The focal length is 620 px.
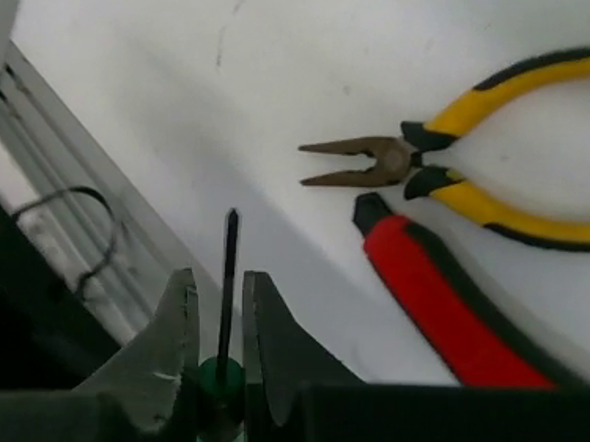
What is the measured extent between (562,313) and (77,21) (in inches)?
15.41

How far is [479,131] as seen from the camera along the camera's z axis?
27.0 cm

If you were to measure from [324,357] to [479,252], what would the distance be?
0.639 ft

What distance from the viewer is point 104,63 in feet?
1.44

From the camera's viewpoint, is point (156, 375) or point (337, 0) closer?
point (156, 375)

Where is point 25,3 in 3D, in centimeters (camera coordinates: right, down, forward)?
(-23.6, -19.0, 51.1)

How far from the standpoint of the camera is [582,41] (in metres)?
0.24

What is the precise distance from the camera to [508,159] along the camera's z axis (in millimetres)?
263

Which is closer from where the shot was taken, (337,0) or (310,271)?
(337,0)

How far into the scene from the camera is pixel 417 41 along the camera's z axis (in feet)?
0.93

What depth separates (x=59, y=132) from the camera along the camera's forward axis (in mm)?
492

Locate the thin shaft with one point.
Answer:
[227,263]

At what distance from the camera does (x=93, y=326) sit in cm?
19.4

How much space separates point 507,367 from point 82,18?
0.38 m

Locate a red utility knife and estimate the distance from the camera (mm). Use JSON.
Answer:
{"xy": [450, 310], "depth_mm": 265}

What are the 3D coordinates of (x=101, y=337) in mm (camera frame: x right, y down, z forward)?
(-61, 37, 193)

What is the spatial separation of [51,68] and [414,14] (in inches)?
13.01

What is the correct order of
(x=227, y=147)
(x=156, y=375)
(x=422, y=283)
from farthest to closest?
(x=227, y=147) > (x=422, y=283) > (x=156, y=375)

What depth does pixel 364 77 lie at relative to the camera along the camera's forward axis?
30.2 cm
